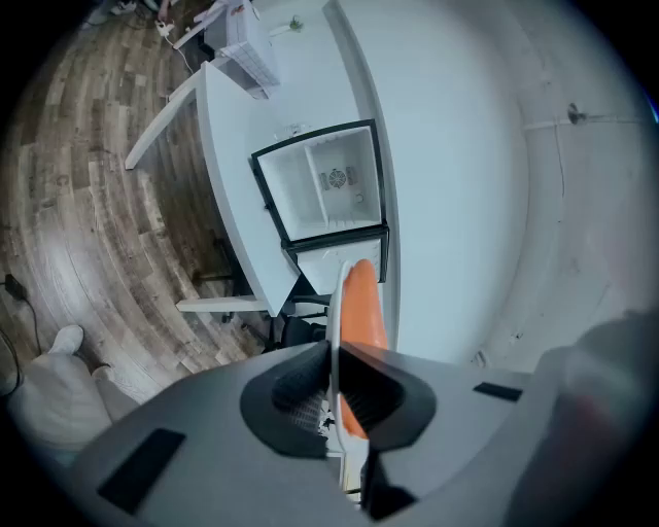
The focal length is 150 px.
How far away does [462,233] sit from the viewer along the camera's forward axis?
1148mm

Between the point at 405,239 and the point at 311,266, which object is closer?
the point at 311,266

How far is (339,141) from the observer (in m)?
0.602

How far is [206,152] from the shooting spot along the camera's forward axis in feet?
1.078

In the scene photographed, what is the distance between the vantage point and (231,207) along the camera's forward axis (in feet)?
1.328

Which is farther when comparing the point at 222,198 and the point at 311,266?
the point at 311,266

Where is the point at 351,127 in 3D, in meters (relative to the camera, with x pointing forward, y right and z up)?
(0.419, 0.068, 0.460)

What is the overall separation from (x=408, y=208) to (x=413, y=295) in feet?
2.910

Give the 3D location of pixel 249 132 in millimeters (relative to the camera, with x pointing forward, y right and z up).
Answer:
(493, -344, 557)

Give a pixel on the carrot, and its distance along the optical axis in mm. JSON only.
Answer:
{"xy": [360, 308], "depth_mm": 131}

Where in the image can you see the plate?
[335, 308]

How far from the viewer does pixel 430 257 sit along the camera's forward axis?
1.285 metres

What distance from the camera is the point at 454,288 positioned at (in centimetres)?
140.2

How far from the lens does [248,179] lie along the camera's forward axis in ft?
1.627

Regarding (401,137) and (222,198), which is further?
(401,137)

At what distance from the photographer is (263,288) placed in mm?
516

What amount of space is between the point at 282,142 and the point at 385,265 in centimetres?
71.2

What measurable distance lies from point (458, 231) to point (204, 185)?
2.182m

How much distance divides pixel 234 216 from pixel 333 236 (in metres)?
0.392
